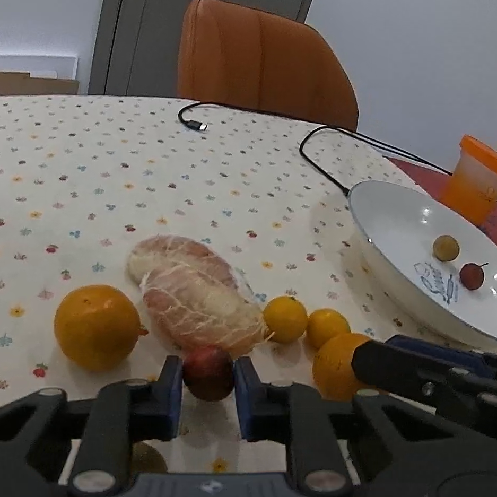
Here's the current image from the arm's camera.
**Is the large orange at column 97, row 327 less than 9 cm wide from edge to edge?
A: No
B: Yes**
B: Yes

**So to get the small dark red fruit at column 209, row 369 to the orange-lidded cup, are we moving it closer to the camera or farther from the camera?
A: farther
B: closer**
A: farther

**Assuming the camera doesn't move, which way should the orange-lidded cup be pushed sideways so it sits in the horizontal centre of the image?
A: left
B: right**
A: left

